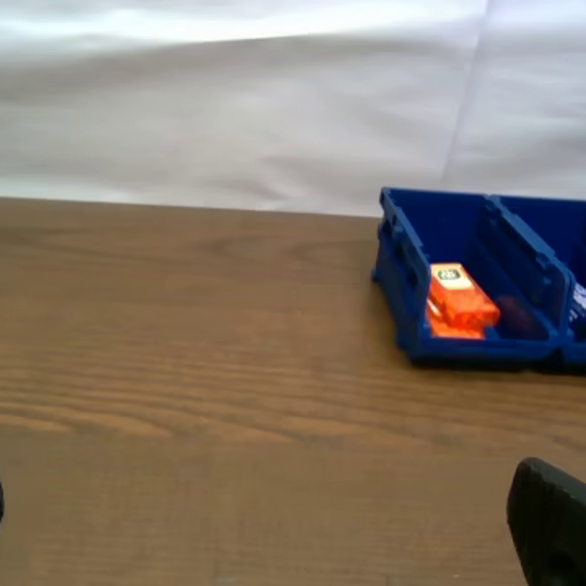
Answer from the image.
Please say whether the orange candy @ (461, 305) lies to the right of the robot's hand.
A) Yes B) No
A
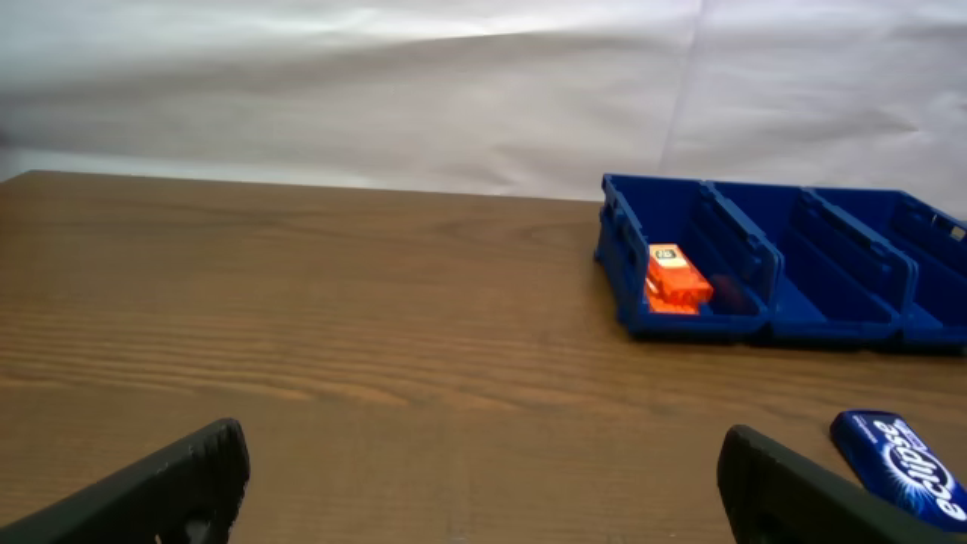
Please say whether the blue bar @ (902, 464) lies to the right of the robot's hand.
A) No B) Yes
B
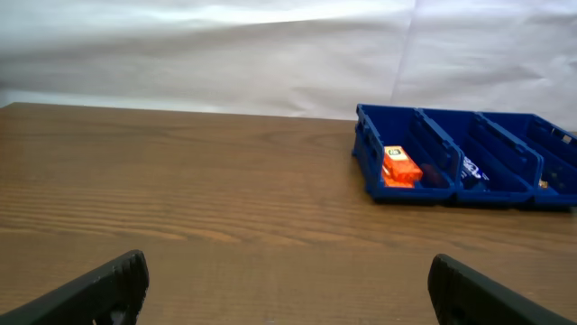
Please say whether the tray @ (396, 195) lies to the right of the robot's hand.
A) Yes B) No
A
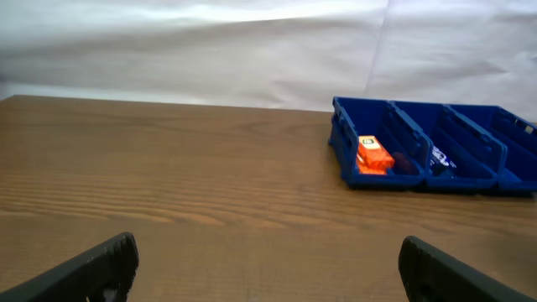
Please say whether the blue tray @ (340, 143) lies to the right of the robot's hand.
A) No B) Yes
B
